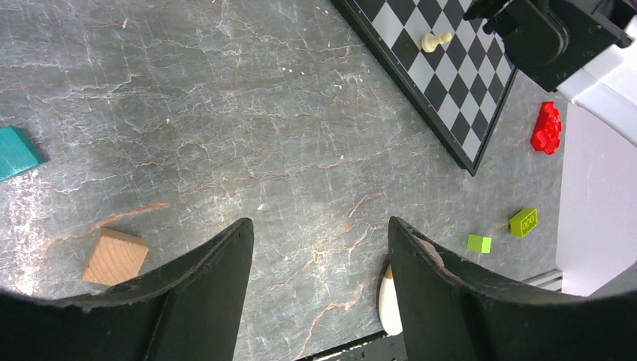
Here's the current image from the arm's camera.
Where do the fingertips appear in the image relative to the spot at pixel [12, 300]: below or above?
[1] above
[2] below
1
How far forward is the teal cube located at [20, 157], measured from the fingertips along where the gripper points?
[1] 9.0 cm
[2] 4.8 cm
2
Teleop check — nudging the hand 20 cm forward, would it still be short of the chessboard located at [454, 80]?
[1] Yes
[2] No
1
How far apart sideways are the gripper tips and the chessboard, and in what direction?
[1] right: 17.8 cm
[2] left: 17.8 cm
1
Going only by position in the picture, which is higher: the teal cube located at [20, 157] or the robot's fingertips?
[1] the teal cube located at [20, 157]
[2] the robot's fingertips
1
